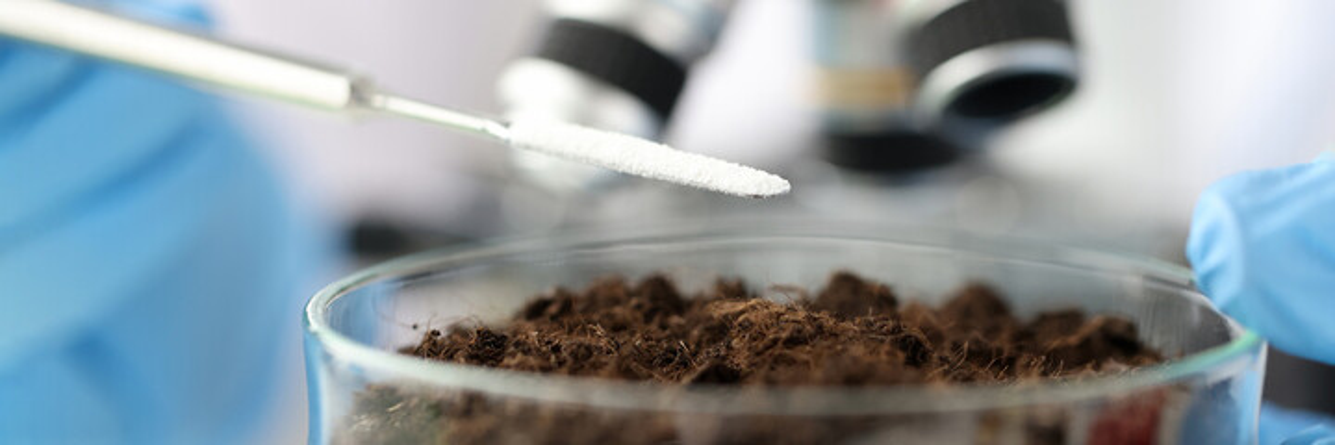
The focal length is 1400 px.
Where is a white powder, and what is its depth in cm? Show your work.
Location: (644, 158)
Edge pixels: (510, 128), (788, 188)
Span in the image = sqrt((788 - 510)**2 + (188 - 128)**2) = 284 px
Actual span ~ 2.5 cm
Distance = focal length * actual span / span in the image = 1400 * 2.5 / 284 = 12.3 cm
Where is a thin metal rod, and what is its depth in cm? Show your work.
Location: (440, 115)
Edge pixels: (371, 99), (508, 132)
Span in the image = sqrt((508 - 371)**2 + (132 - 99)**2) = 141 px
Actual span ~ 1.3 cm
Distance = focal length * actual span / span in the image = 1400 * 1.3 / 141 = 12.9 cm
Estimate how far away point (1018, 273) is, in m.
0.145
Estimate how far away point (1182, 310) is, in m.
0.130
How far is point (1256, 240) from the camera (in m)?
0.124
